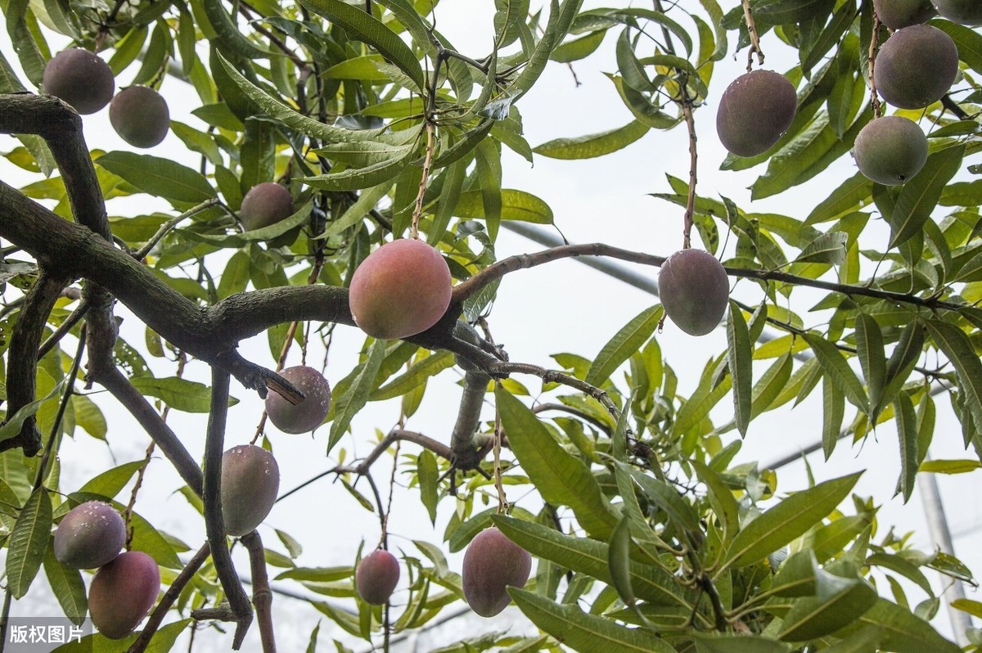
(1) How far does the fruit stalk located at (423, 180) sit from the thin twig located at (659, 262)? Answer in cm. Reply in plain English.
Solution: Looks like 35.3 cm.
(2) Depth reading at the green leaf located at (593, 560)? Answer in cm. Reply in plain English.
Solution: Looks like 84.2 cm.
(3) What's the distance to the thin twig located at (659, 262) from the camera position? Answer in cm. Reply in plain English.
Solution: Approximately 115.2 cm.
